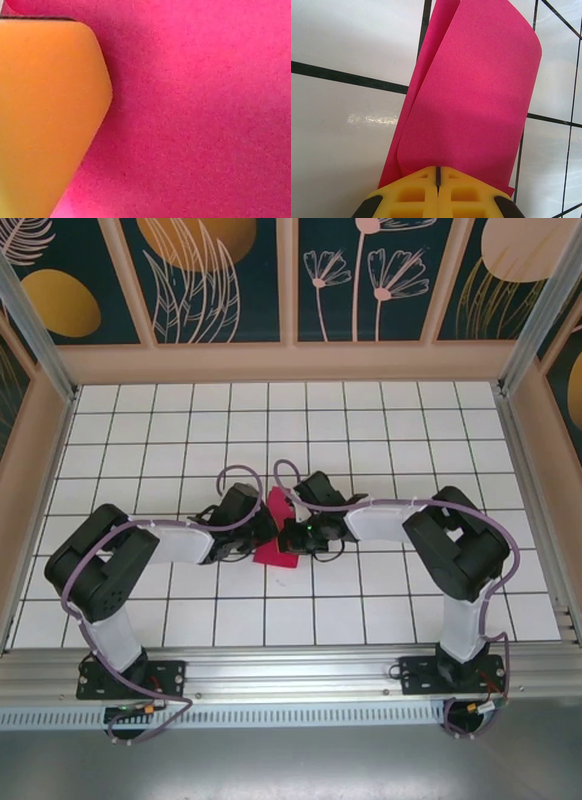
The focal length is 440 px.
Is the paper at pixel column 258, row 80 in excess of 10 cm from the lens? (Y/N) Answer: N.
Tell me the distance from the viewpoint to the surface at column 220, row 85. Use cm. Answer: About 7.1 cm.
At what distance from the camera does the surface at column 131, row 19 appear in cm? Answer: About 7.8 cm.
